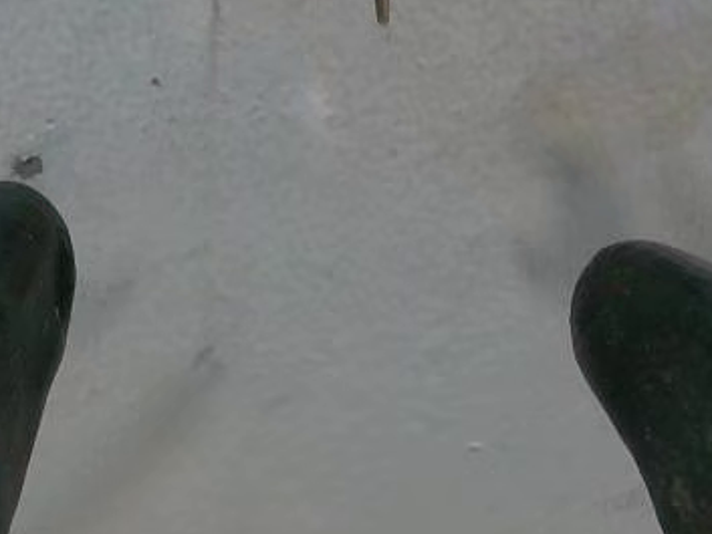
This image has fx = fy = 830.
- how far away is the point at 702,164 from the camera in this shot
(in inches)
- 10.8 inches
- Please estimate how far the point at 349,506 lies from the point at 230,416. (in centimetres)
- 6.4 centimetres
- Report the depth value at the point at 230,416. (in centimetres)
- 28.1 centimetres
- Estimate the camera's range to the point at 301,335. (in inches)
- 10.7 inches
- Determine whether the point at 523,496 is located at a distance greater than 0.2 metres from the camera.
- Yes
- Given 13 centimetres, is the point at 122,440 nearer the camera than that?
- No
